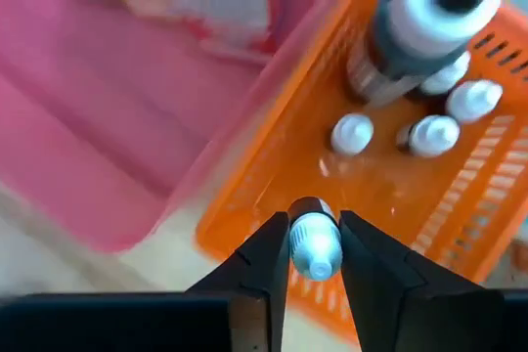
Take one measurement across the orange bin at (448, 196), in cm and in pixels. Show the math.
Real size ≈ 11.3 cm
Opposite edges: (287, 82), (515, 232)
Size in pixels = sqrt((515 - 287)^2 + (232 - 82)^2) = 273 px
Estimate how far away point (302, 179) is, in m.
0.186
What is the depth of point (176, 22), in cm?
17.9
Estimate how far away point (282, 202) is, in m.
0.187
